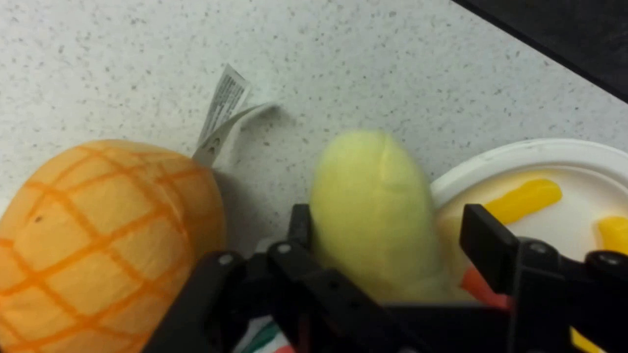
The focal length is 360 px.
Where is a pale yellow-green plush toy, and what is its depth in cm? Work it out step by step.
Location: (376, 240)
Edge pixels: (314, 233), (432, 209)
Span in pixels = √((432 - 314)² + (233 - 209)²) = 120 px
Actual span ≈ 5.2 cm
Distance from the camera = focal length × actual span / span in pixels = 360 × 5.2 / 120 = 15.6 cm
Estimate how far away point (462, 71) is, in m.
0.173
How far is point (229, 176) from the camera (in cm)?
18.4
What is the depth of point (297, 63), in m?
0.170
